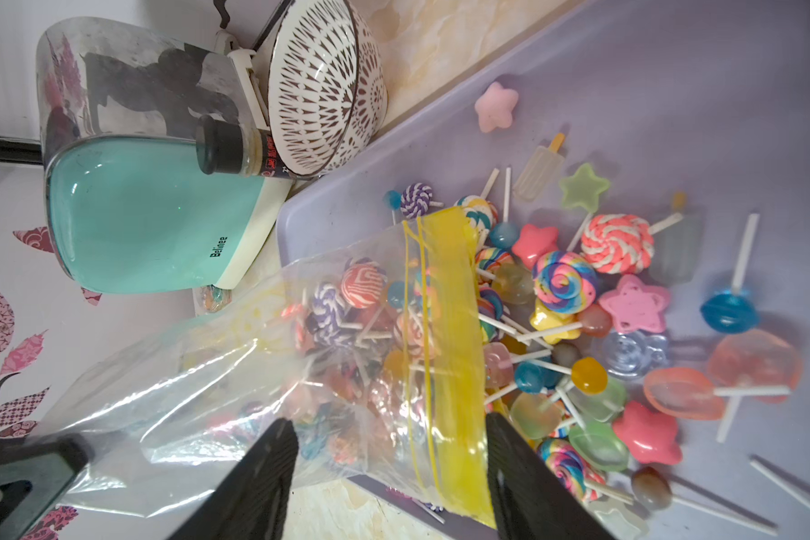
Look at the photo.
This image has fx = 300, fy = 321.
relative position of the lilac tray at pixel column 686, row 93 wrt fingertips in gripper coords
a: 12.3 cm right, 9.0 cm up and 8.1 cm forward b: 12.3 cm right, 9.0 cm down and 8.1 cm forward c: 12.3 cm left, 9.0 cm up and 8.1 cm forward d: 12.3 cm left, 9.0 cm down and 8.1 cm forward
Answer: a
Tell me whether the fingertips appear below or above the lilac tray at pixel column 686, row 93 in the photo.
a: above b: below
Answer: b
